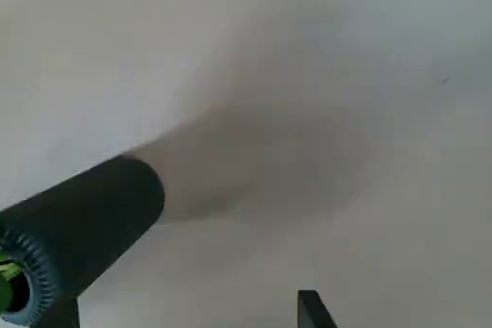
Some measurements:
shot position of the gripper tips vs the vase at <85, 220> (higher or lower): Lower
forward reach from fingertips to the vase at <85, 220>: 14.5 centimetres
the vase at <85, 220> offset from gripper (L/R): Left: 9.4 centimetres
